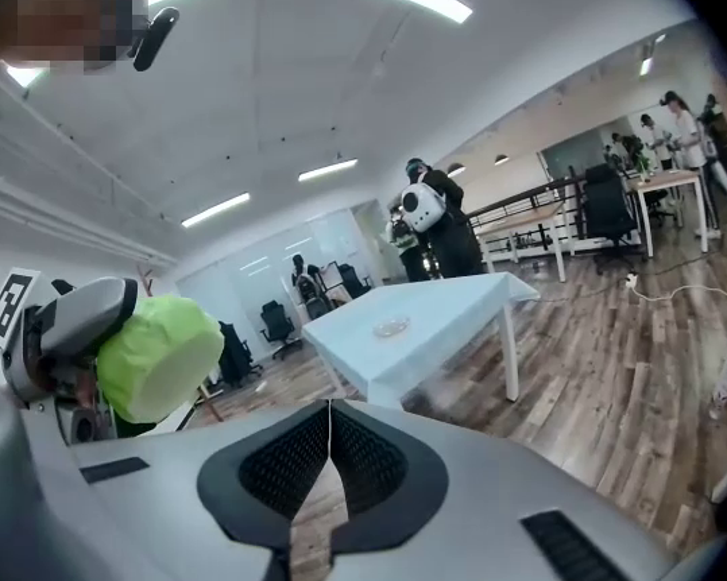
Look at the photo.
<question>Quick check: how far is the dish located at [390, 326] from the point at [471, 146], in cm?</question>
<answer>around 416.2 centimetres</answer>
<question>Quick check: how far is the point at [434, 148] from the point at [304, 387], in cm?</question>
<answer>around 456.5 centimetres</answer>
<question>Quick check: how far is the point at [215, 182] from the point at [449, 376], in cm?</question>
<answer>around 476.3 centimetres</answer>
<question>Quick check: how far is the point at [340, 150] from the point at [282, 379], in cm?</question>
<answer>around 505.9 centimetres</answer>
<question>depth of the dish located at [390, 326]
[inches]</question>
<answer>around 32.4 inches</answer>
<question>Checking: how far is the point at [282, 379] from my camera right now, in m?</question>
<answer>around 2.559 metres</answer>
